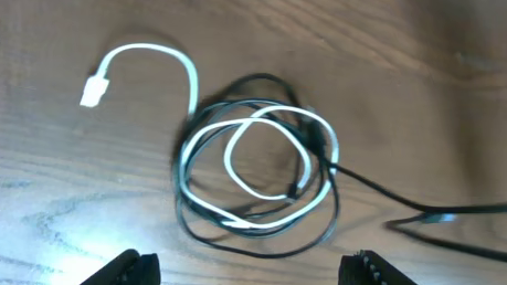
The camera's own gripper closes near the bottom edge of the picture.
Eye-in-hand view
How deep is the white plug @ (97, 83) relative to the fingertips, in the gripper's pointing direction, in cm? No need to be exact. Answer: 23 cm.
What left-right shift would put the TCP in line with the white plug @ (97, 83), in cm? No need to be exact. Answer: Left by 13 cm.
